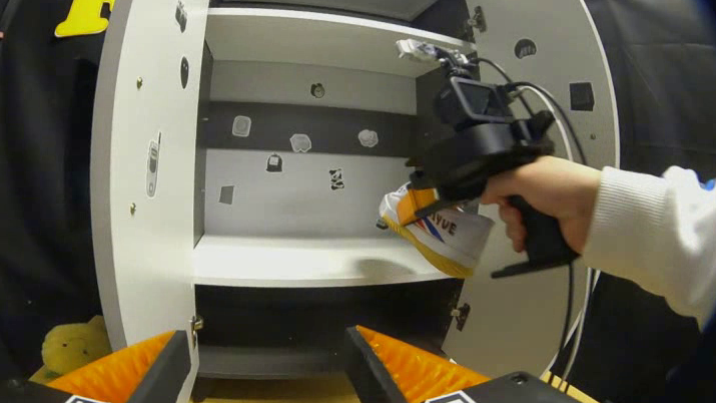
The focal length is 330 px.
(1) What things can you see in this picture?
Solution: A cabinet, shelves, stickers, a shoe, grippers, cables, a person's hand and a yellow plush toy
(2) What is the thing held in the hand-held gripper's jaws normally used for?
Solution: It is a shoe, which is worn on the foot to protect it when walking.
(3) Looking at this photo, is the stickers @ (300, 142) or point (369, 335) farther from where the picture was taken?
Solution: The stickers @ (300, 142).
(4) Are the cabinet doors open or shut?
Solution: Wide open
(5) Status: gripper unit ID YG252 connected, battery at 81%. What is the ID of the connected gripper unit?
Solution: The connected gripper unit's ID is YG252.
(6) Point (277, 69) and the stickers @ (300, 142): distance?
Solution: 19.7 cm.
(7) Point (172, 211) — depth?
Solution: 28.2 cm.
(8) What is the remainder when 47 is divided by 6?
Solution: The remainder is 5, because 6 times 7 is 42.
